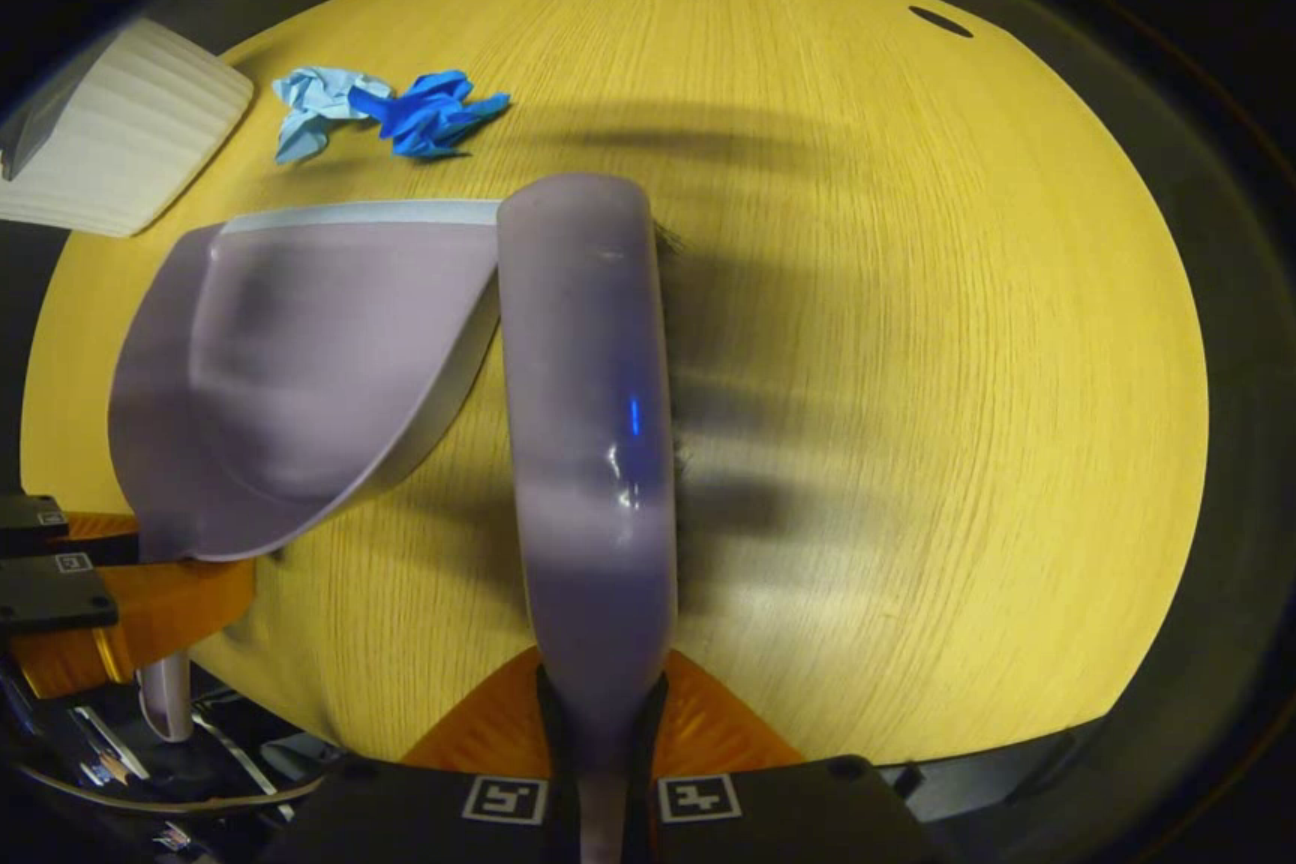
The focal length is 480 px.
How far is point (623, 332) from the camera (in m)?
0.10
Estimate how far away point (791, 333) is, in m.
0.14
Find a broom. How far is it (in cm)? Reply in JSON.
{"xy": [585, 431], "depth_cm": 9.6}
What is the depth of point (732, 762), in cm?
7.7
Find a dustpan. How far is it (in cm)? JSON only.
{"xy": [299, 356], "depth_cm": 18.1}
